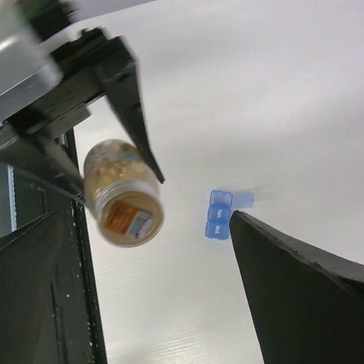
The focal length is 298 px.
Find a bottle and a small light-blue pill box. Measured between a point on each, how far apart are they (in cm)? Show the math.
Bottle: at (123, 193), depth ≈ 16.9 cm
Small light-blue pill box: at (218, 213), depth ≈ 52.6 cm
Difference across the image ≈ 14.6 cm
Depth difference = 52.6 - 16.9 = 35.7 cm
Distance = √(difference across the image² + depth difference²) = √(14.6² + 35.7²) = 38.6 cm
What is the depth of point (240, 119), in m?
0.59
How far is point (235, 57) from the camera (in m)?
0.64
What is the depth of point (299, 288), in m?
0.08
